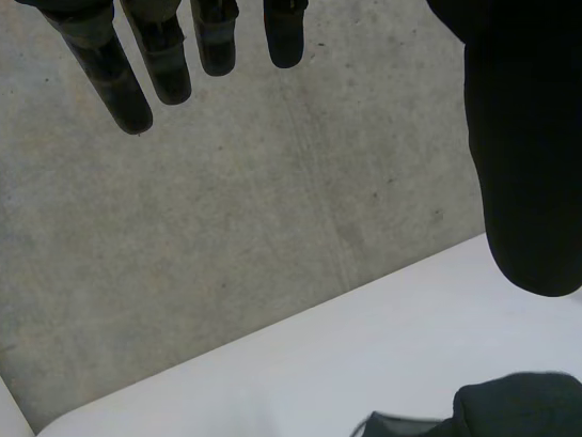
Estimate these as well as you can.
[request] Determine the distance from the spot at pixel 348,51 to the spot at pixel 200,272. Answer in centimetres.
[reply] 44.7 cm.
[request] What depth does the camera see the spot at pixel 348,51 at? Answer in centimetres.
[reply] 70.7 cm.
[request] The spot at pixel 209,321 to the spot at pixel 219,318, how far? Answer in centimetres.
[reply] 1.7 cm.
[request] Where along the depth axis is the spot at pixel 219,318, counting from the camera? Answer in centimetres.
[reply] 72.1 cm.
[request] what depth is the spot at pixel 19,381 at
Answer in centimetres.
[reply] 65.3 cm.
